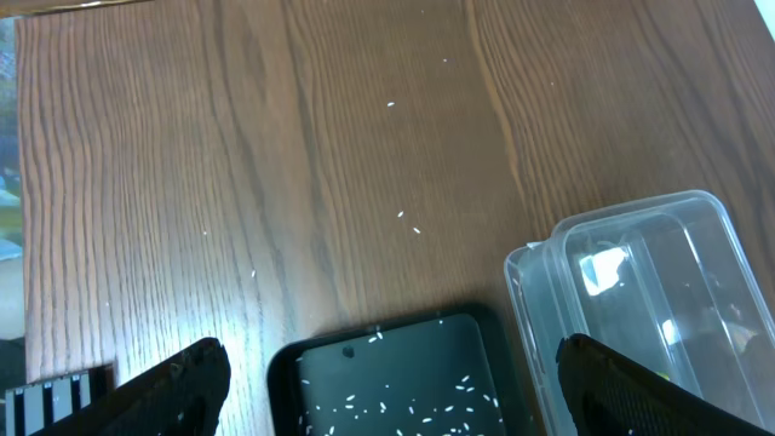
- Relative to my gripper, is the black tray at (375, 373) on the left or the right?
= left
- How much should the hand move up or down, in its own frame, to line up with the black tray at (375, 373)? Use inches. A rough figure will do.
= down by 7
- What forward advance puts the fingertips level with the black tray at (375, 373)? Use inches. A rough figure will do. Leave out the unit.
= 7
